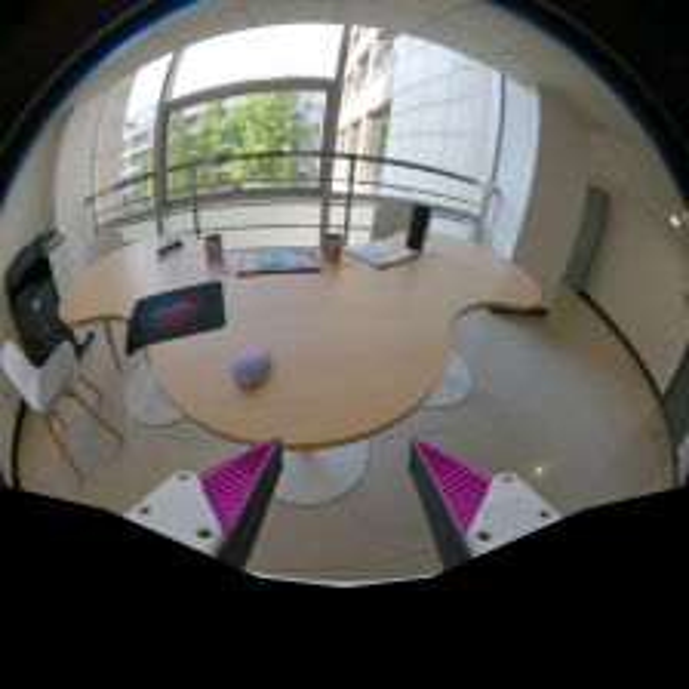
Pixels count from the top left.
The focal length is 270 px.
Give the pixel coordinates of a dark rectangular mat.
176,312
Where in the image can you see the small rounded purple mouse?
250,370
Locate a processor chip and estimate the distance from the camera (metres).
not visible
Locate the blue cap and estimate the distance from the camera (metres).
not in view
